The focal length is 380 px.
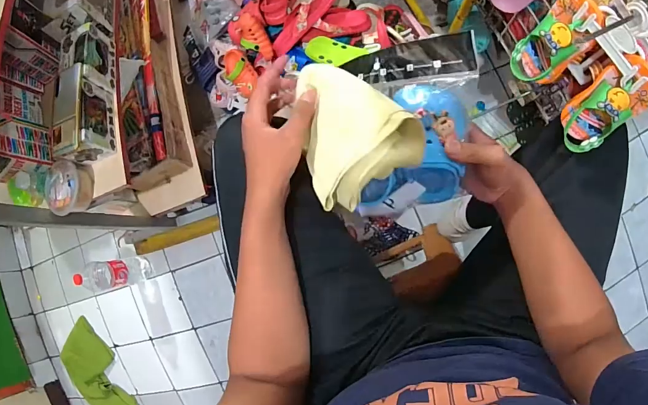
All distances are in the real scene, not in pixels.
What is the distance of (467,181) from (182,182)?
0.73m

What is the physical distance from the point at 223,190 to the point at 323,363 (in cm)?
26.9

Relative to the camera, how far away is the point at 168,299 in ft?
3.81

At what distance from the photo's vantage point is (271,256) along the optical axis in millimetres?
419

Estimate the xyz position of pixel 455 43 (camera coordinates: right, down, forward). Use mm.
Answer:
(128, -155, 333)

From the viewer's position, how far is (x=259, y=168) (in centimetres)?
40.7

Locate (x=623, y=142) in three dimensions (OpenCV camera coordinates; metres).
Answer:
(0.453, -0.073, 0.440)

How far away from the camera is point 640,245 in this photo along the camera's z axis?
35.38 inches

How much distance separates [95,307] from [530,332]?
140.2cm

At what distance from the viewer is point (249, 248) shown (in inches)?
16.55

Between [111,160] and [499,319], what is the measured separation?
2.195 ft

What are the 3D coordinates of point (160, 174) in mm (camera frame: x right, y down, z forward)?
(-419, -58, 905)

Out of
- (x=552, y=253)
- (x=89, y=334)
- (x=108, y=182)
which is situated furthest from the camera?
(x=89, y=334)

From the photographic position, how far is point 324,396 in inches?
17.14

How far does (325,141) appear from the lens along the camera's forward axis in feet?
1.32

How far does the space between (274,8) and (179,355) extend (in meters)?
1.14

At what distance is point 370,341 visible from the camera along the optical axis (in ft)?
1.48

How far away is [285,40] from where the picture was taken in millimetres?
936

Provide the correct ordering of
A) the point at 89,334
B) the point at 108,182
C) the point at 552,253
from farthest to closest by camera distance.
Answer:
1. the point at 89,334
2. the point at 108,182
3. the point at 552,253

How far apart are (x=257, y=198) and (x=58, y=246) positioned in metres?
1.31

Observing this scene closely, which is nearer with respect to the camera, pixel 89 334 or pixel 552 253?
pixel 552 253

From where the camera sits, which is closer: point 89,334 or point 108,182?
point 108,182
